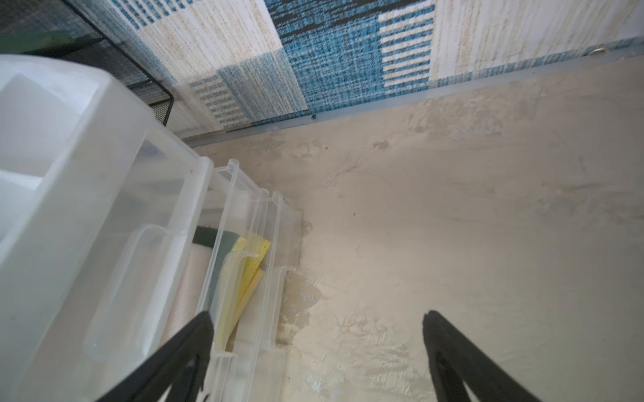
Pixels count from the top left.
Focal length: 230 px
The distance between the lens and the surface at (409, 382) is 212mm.
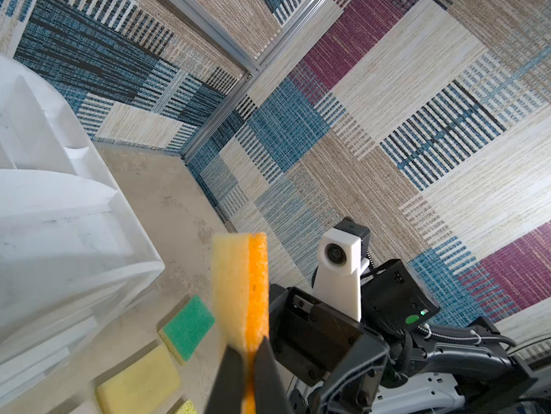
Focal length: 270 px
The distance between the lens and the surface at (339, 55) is 766mm.
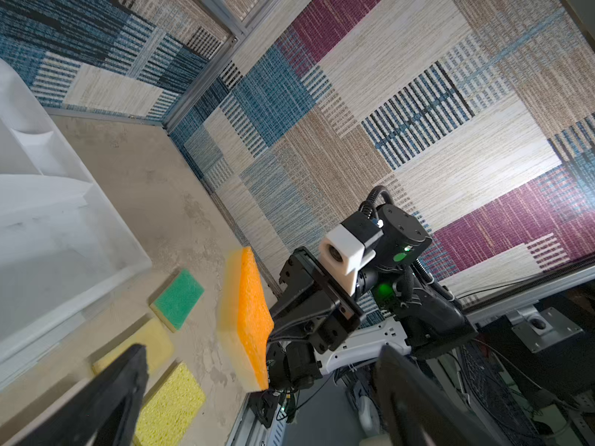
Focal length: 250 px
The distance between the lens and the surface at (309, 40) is 700mm.
